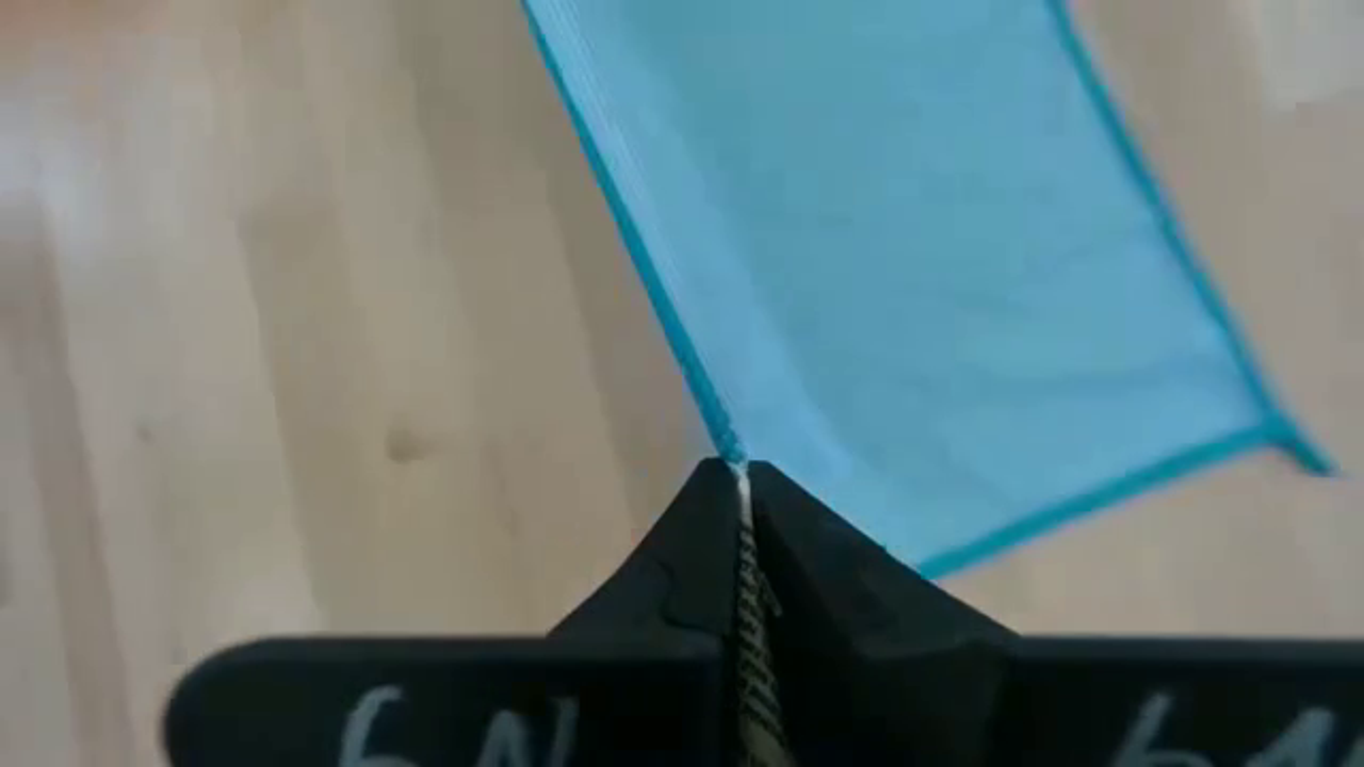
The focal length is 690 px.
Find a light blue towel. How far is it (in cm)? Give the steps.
Pixel: (945, 318)
Opposite edges: (673, 347), (1131, 144)
Size in the image = sqrt((1131 - 673)^2 + (347 - 144)^2) = 501 px
True size: about 19.4 cm
Distance = focal length * true size / size in the image = 690 * 19.4 / 501 = 26.7 cm
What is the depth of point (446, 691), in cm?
3.4
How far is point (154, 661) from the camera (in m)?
0.295
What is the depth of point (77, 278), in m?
0.322
